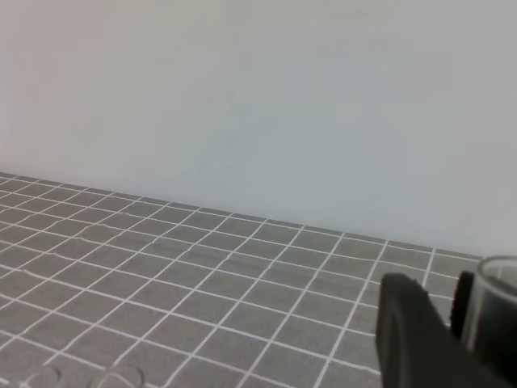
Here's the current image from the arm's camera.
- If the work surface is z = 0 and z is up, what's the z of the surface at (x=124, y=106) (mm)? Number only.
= 118
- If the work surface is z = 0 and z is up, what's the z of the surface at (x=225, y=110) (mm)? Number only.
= 123
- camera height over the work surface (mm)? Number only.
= 241
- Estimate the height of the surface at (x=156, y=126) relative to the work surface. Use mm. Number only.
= 97
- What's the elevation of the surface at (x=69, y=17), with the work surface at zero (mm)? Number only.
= 222
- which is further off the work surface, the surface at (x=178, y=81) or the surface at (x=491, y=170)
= surface at (x=178, y=81)
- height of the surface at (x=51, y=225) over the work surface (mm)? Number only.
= 0
